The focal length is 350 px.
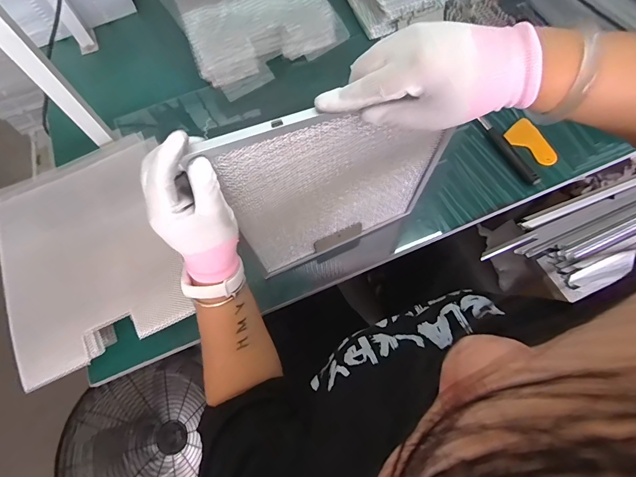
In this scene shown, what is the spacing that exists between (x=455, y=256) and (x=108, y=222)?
93.9 centimetres

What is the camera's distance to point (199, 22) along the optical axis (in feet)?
2.297

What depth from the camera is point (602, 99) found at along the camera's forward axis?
27.0 centimetres

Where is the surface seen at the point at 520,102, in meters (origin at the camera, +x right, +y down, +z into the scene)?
(0.158, -0.106, 0.275)

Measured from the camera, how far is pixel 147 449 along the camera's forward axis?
87.0cm

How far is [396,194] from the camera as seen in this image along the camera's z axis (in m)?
0.534

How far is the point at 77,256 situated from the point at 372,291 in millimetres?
883

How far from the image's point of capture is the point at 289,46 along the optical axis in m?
0.716

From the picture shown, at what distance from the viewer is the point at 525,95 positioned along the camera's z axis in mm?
269

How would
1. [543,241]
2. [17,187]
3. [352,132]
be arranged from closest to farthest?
[352,132], [17,187], [543,241]

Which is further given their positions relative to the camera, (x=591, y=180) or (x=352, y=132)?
(x=591, y=180)

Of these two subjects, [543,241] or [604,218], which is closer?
[604,218]

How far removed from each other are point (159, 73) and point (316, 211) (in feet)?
2.453

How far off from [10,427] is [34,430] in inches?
3.02

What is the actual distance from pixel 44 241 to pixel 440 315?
604 mm

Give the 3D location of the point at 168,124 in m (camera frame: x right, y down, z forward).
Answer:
(-0.457, -0.348, 1.075)

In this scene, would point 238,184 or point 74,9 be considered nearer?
point 238,184

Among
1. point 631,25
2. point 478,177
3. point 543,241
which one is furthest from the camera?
point 478,177

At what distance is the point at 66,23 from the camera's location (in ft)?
2.516

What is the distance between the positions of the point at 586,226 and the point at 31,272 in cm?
99.0

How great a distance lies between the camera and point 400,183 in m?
0.509

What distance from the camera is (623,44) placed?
257mm

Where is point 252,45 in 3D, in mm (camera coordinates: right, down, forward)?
(-129, -381, 698)
